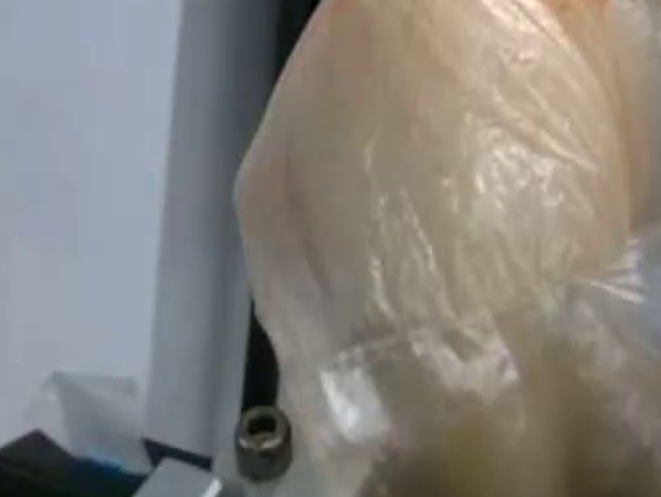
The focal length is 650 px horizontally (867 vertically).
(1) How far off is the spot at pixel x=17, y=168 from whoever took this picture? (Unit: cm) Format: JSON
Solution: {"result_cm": 84.4}
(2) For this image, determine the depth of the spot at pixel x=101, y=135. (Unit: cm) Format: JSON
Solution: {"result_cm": 80.7}
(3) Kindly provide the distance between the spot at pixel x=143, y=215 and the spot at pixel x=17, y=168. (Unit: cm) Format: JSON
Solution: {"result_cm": 17.5}
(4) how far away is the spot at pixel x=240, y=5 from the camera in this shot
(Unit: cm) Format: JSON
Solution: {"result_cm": 88.0}
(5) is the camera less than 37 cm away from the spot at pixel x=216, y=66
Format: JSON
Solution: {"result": false}
